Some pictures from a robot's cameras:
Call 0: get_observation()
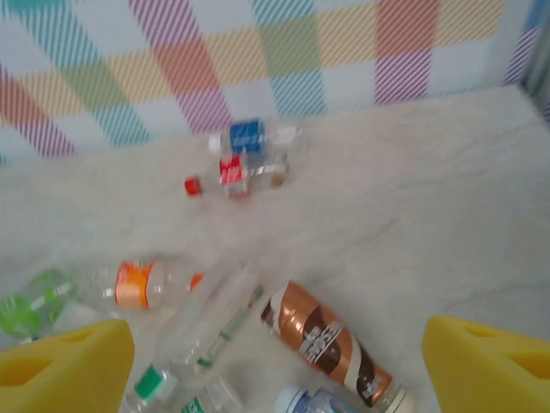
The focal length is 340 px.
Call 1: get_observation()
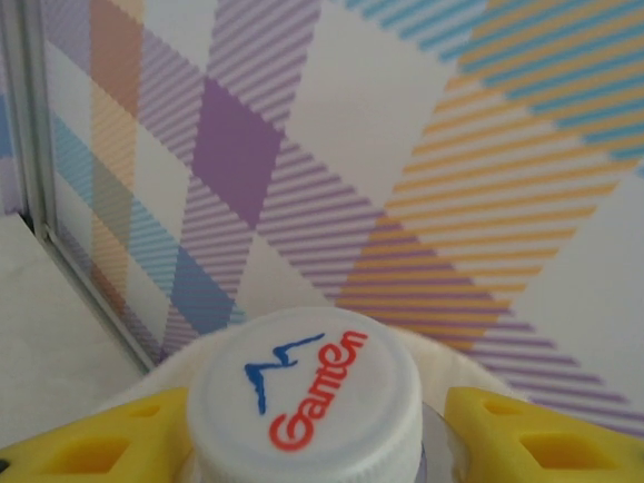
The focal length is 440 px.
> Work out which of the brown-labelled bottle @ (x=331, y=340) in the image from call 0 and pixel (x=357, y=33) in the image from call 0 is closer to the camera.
It looks like the brown-labelled bottle @ (x=331, y=340) in the image from call 0 is nearer.
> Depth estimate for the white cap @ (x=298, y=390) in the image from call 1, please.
That's 0.070 metres.
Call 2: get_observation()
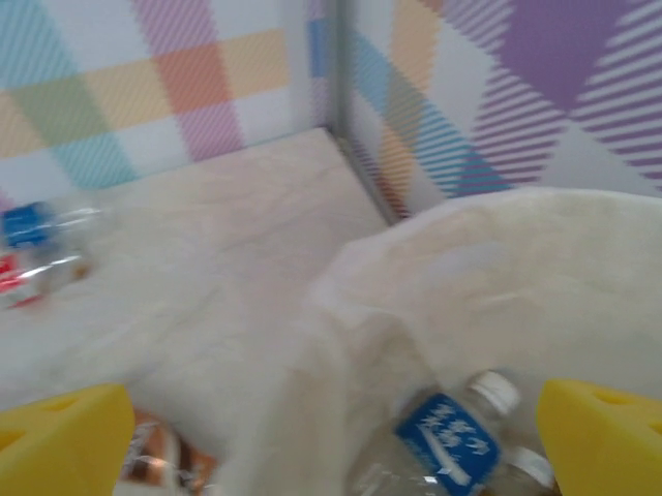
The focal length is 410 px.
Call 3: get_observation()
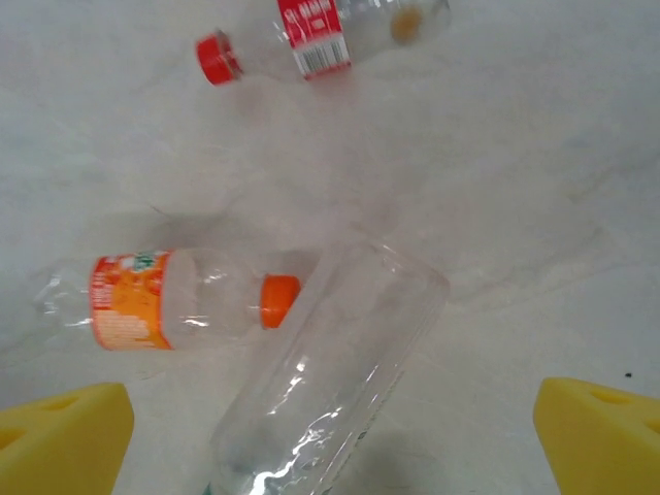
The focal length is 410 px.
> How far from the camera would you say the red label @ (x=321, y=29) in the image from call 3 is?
The camera is 0.231 metres from the red label @ (x=321, y=29) in the image from call 3.
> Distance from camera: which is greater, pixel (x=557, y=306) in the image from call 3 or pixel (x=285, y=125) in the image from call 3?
pixel (x=285, y=125) in the image from call 3
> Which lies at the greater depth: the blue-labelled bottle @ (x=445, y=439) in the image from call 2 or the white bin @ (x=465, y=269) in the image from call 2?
The blue-labelled bottle, it's more distant.
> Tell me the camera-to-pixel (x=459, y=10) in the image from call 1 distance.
About 0.199 metres from the camera.
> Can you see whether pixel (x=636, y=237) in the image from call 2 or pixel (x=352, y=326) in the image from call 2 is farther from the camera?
Pixel (x=636, y=237) in the image from call 2 is the farther one.
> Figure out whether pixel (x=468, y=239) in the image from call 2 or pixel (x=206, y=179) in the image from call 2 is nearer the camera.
Pixel (x=468, y=239) in the image from call 2 is nearer.
